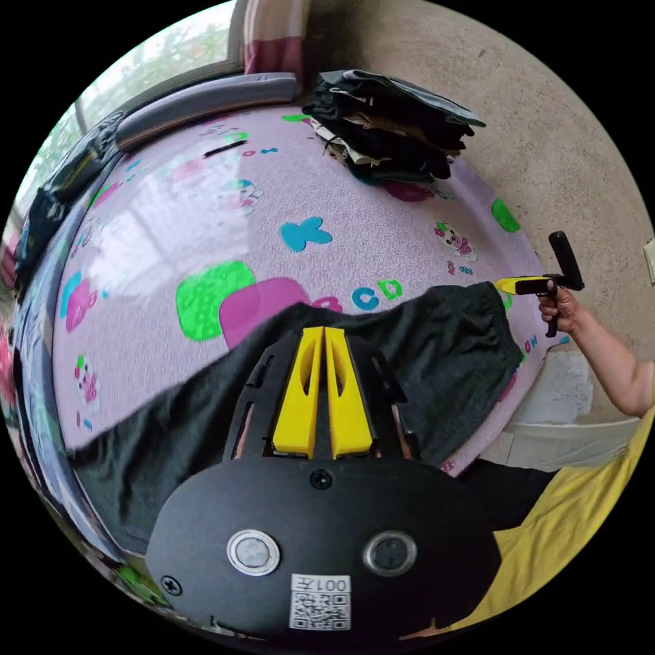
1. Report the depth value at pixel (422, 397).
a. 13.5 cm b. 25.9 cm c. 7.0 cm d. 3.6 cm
b
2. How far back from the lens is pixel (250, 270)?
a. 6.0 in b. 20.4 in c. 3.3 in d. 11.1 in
d
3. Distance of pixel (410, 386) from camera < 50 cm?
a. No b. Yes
b
